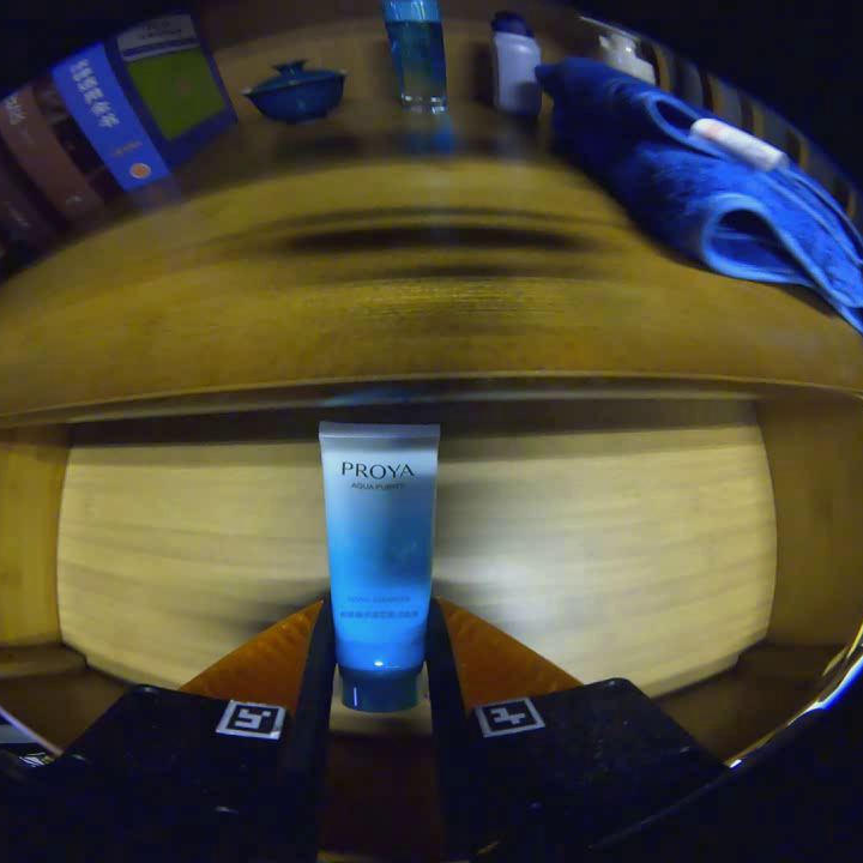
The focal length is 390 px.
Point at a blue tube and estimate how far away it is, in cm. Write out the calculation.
Location: (375, 457)
Endpoints: (330, 566), (431, 569)
Apparent size = √((431 − 330)² + (569 − 566)²) = 101 px
Physical size ≈ 3.0 cm
Distance from the camera = focal length × physical size / apparent size = 390 × 3.0 / 101 = 11.6 cm
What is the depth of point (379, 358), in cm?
8.3
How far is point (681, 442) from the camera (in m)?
0.175
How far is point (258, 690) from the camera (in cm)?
7.3
